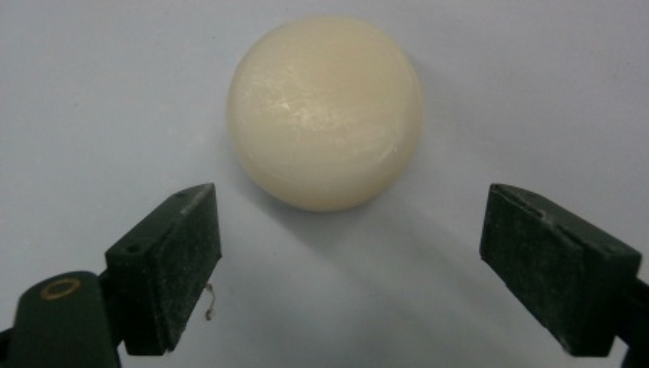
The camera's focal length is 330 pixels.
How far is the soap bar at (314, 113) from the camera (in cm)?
10.4
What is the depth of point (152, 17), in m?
0.15
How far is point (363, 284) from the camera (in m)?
0.12
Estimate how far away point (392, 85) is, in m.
0.10
